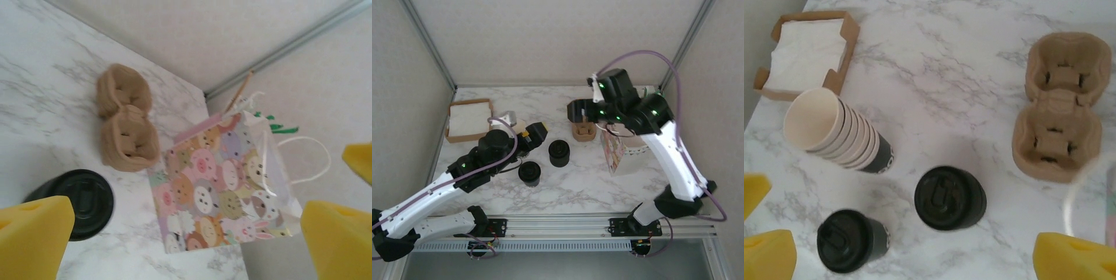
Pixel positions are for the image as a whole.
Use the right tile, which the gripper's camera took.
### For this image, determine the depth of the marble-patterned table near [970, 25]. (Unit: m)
Estimated at 0.582 m.

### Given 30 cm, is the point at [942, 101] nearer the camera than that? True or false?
false

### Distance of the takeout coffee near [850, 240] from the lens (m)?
0.383 m, roughly.

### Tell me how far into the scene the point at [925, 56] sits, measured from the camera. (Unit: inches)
Around 23.2 in.

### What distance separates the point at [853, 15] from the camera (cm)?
About 68.7 cm.

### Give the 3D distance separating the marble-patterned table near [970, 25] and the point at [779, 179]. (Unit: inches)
~20.6 in

